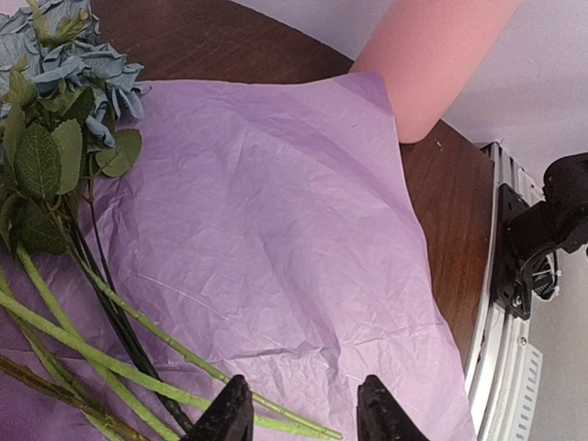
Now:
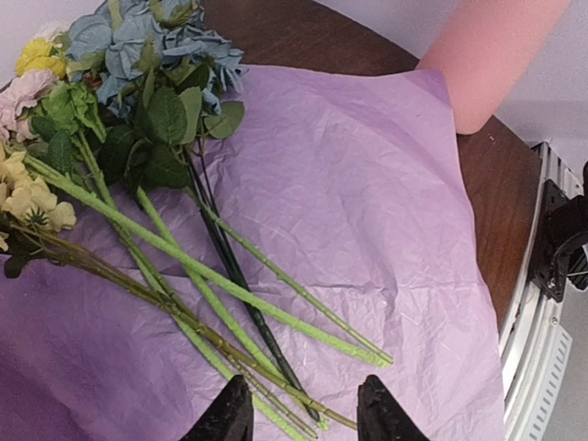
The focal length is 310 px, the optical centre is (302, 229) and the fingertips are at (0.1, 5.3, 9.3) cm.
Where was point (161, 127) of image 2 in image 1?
[32, 177]
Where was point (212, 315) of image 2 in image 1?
[121, 403]
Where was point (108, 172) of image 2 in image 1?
out of view
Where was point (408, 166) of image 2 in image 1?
[344, 191]
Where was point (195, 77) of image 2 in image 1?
[79, 105]
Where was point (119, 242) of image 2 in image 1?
[9, 319]
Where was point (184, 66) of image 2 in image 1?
[63, 93]
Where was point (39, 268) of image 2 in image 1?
out of view
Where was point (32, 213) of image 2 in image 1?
out of view
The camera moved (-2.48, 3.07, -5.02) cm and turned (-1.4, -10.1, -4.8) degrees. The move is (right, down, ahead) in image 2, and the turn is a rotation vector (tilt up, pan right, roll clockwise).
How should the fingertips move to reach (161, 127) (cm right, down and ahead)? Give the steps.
Same point in image 1: (32, 177)
Lens distortion: too large to triangulate
Depth ≈ 21.0 cm
Right of the camera ≈ -10.7 cm
Down from the camera ≈ -7.8 cm
From the fingertips = (right, down, depth) - fingertips = (-10.7, -7.8, 21.0) - (0.1, 5.3, 9.3) = (-10.8, -13.1, 11.7) cm
Between the fingers? no
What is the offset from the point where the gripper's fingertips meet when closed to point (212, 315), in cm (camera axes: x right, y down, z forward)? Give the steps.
Same point in image 1: (121, 403)
Lens distortion: too large to triangulate
Depth ≈ 22.0 cm
Right of the camera ≈ -6.7 cm
Down from the camera ≈ 6.5 cm
From the fingertips = (right, down, depth) - fingertips = (-6.7, 6.5, 22.0) - (0.1, 5.3, 9.3) = (-6.8, 1.2, 12.7) cm
Between the fingers? no
